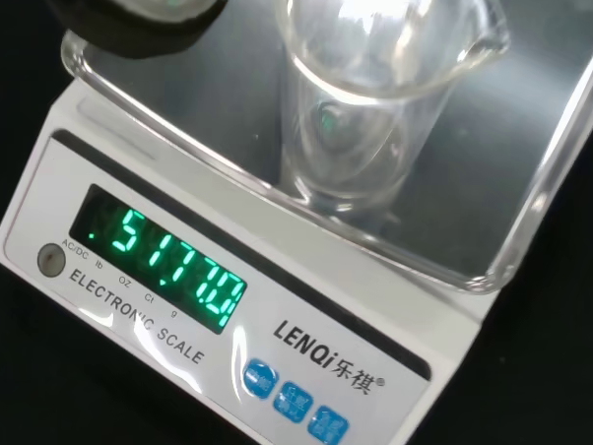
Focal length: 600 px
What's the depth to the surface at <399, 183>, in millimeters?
Looks like 220 mm.
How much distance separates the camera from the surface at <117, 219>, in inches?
The surface at <117, 219> sits about 10 in away.
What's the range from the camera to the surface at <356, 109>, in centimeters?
It's about 23 cm away.
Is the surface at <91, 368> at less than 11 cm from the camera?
no
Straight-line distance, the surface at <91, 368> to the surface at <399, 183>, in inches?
Roughly 6 in.
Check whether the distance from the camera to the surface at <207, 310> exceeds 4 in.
yes
